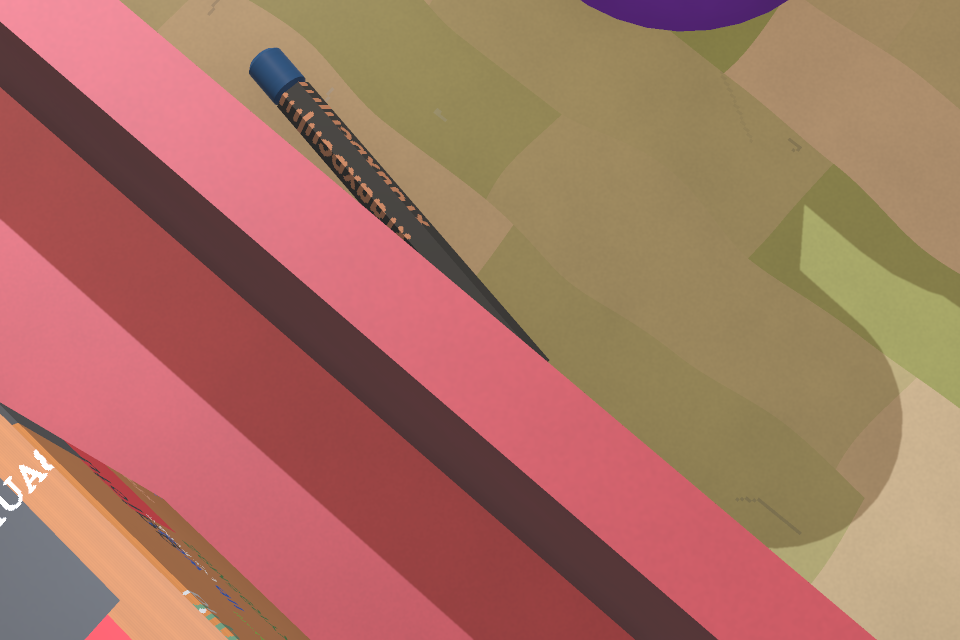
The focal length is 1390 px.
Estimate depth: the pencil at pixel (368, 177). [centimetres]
27.9 centimetres.
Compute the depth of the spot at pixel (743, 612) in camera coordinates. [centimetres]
15.2 centimetres.
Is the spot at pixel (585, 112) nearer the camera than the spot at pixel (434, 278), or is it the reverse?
The spot at pixel (434, 278).
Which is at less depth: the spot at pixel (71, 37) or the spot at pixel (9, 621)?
The spot at pixel (71, 37).
